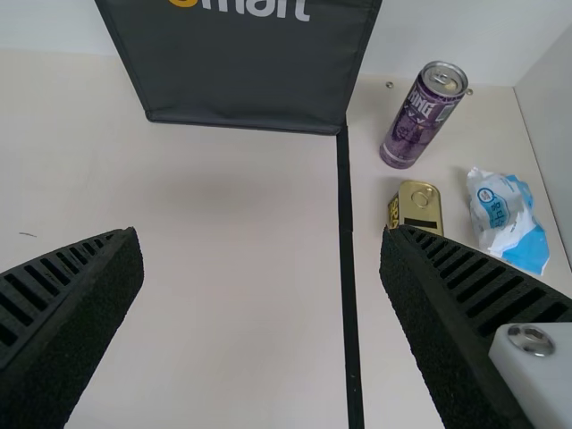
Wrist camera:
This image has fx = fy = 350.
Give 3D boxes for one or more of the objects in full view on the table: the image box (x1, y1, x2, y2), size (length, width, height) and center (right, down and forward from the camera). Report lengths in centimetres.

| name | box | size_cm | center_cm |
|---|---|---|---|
| purple drink can | [380, 61, 468, 169] | [5.5, 5.4, 15.2] | [17.2, -11.9, 46.3] |
| blue and white packet | [467, 168, 550, 274] | [13.3, 8.1, 7.6] | [29.2, 0.5, 45.7] |

